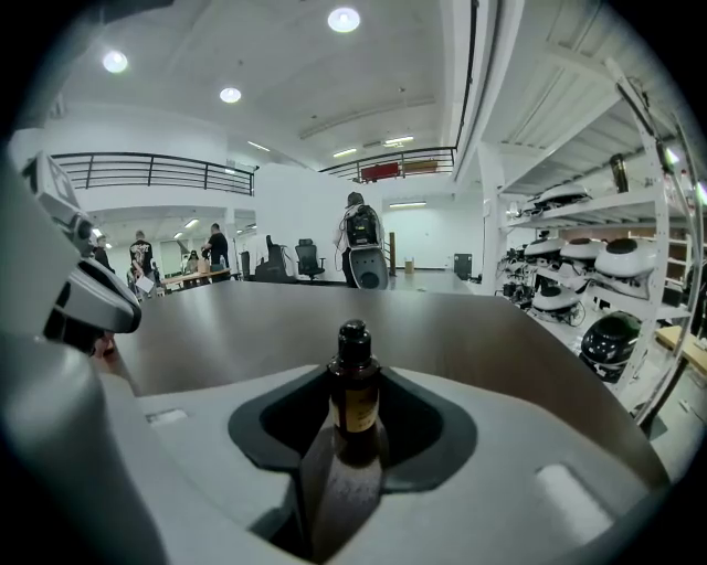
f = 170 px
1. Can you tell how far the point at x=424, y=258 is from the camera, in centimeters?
521.3 cm
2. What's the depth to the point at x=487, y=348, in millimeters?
173 mm
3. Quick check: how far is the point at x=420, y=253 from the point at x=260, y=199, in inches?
204.5 in
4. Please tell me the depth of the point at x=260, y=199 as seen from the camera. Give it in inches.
161.6 in
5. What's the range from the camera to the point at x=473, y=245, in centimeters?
458.4 cm
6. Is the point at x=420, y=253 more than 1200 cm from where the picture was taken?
no
